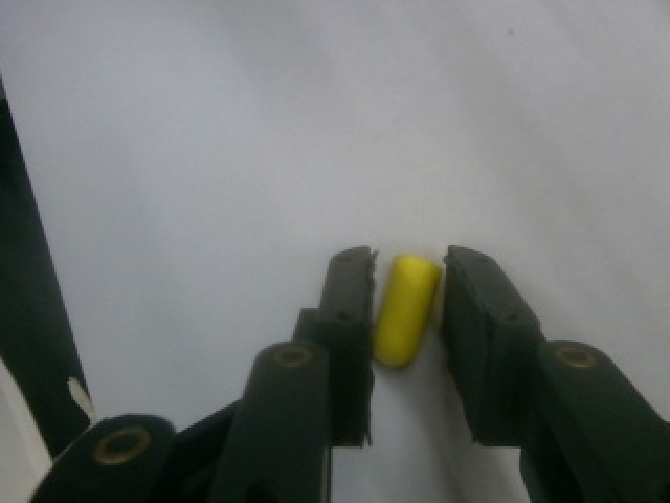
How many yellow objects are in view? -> There is one yellow object.
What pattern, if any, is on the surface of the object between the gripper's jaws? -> None, plain and solid-coloured
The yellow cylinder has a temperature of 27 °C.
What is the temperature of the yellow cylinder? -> The yellow cylinder's temperature is 27 °C.
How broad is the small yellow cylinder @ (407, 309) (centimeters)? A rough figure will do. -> 1cm
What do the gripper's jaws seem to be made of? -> They seem to be made of dark plastic or rubber.
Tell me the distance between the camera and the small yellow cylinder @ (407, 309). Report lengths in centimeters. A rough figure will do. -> 10cm
